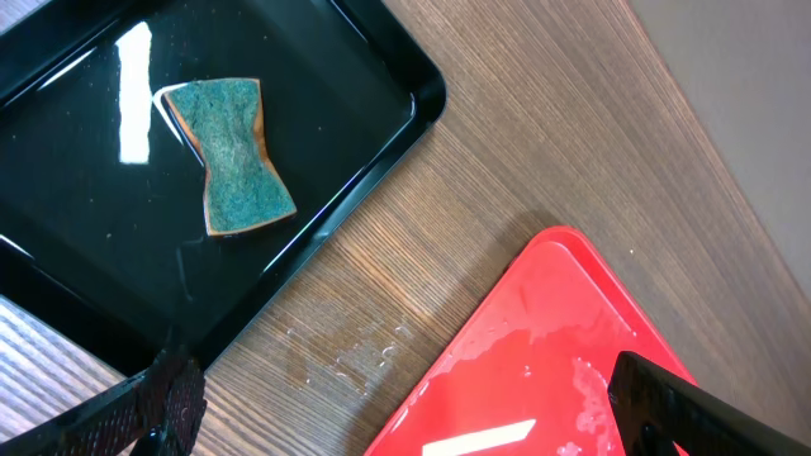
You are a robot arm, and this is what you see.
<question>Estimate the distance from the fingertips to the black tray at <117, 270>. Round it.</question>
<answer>0.23 m.</answer>
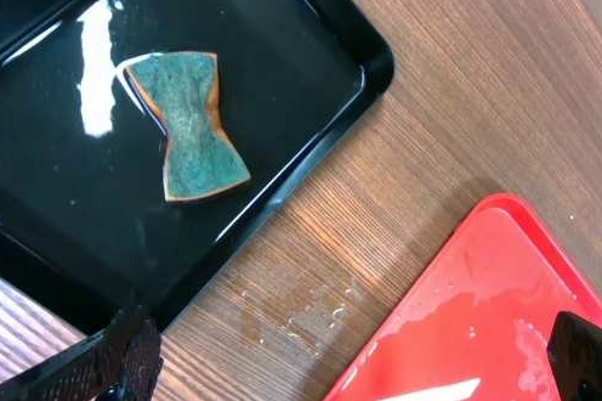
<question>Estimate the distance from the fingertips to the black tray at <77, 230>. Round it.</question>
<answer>0.23 m.</answer>
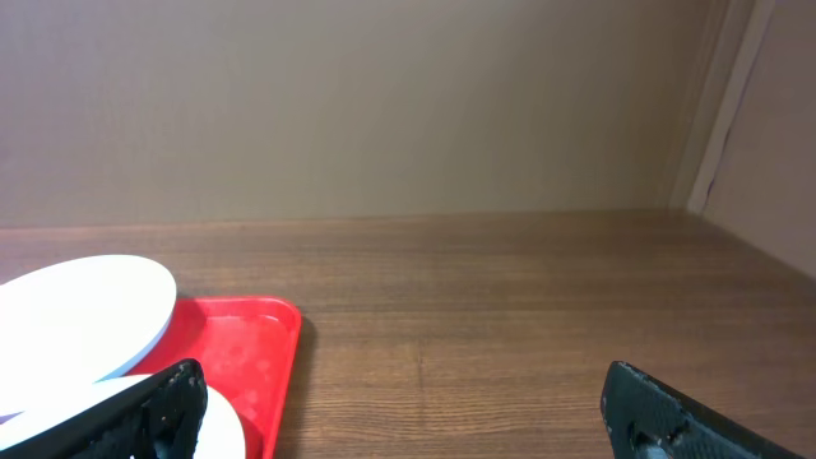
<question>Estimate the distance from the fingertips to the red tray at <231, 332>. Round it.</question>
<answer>0.33 m.</answer>
